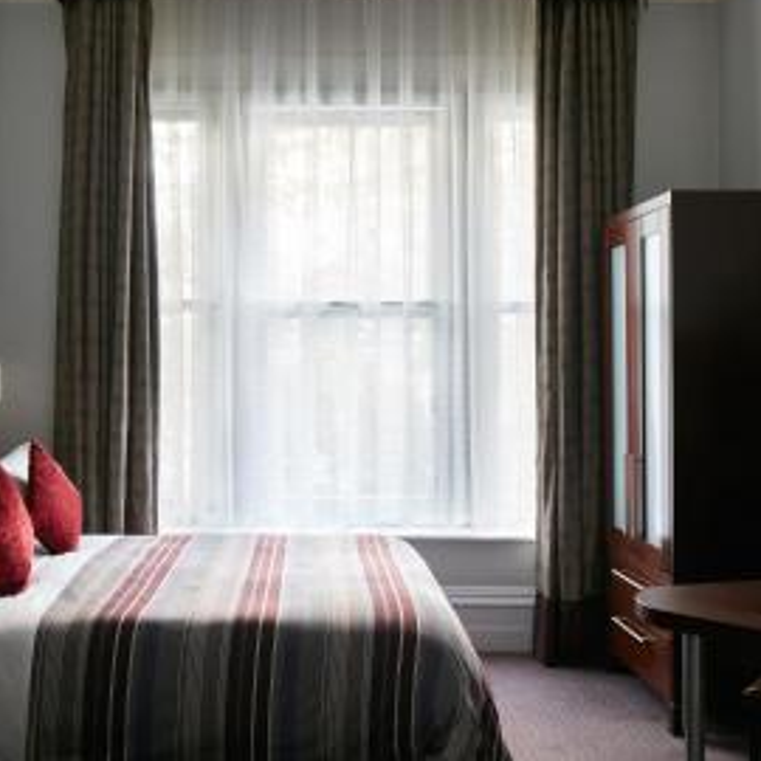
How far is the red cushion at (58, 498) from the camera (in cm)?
375.6
